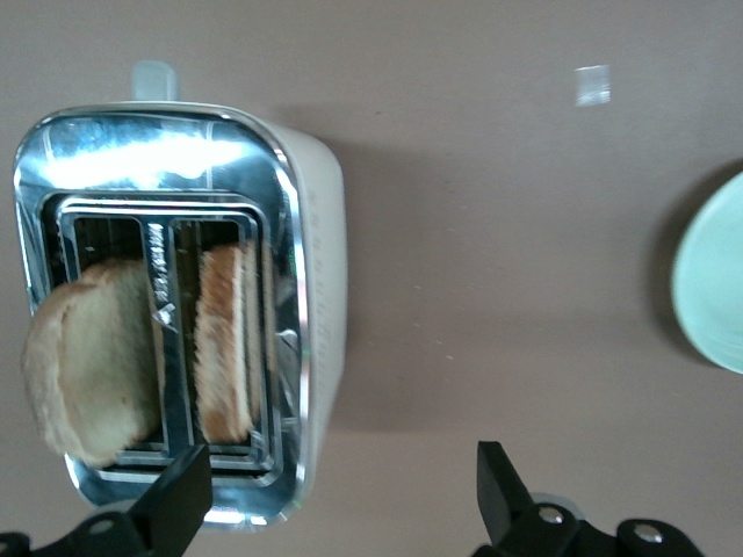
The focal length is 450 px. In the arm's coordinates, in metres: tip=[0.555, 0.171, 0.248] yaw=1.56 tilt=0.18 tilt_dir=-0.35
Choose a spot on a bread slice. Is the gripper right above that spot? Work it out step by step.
Bread slice: at (88, 362)
Going straight down, the gripper lands at: (380, 277)
Gap right in the image ≈ -0.132 m
Gap up in the image ≈ 0.012 m, ignoring height (the point only appears below the landing spot because of the viewpoint)
Image right, in the arm's axes = (cos(yaw), sin(yaw)) = (cos(1.56), sin(1.56)) = (0.011, 1.000)
Image up, in the arm's axes = (-sin(yaw), cos(yaw)) = (-1.000, 0.011)
Move = gap right × image right + gap up × image up = -0.132 × (0.011, 1.000) + 0.012 × (-1.000, 0.011) = (-0.013, -0.132) m
Target = tip + move = (0.555, 0.171) + (-0.013, -0.132) = (0.542, 0.039) m
Length of the move = √((-0.013)² + (-0.132)²) = 0.133 m
Lined up (within 0.02 m)? 0.133 ≥ 0.02, so no
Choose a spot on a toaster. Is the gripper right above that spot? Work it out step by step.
Toaster: at (156, 182)
Going straight down, the gripper lands at: (380, 277)
Gap right in the image ≈ -0.098 m
Gap up in the image ≈ 0.096 m
Image right, in the arm's axes = (cos(yaw), sin(yaw)) = (cos(1.56), sin(1.56)) = (0.011, 1.000)
Image up, in the arm's axes = (-sin(yaw), cos(yaw)) = (-1.000, 0.011)
Move = gap right × image right + gap up × image up = -0.098 × (0.011, 1.000) + 0.096 × (-1.000, 0.011) = (-0.097, -0.097) m
Target = tip + move = (0.555, 0.171) + (-0.097, -0.097) = (0.458, 0.074) m
Length of the move = √((-0.097)² + (-0.097)²) = 0.137 m
Lined up (within 0.02 m)? 0.137 ≥ 0.02, so no
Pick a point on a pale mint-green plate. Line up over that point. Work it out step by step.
Pale mint-green plate: at (708, 267)
Going straight down, the gripper lands at: (380, 277)
Gap right in the image ≈ 0.287 m
Gap up in the image ≈ 0.010 m
Image right, in the arm's axes = (cos(yaw), sin(yaw)) = (cos(1.56), sin(1.56)) = (0.011, 1.000)
Image up, in the arm's axes = (-sin(yaw), cos(yaw)) = (-1.000, 0.011)
Move = gap right × image right + gap up × image up = 0.287 × (0.011, 1.000) + 0.010 × (-1.000, 0.011) = (-0.007, 0.287) m
Target = tip + move = (0.555, 0.171) + (-0.007, 0.287) = (0.548, 0.458) m
Length of the move = √((-0.007)² + 0.287²) = 0.287 m
Lined up to begin with (within 0.02 m)? 0.287 ≥ 0.02, so no
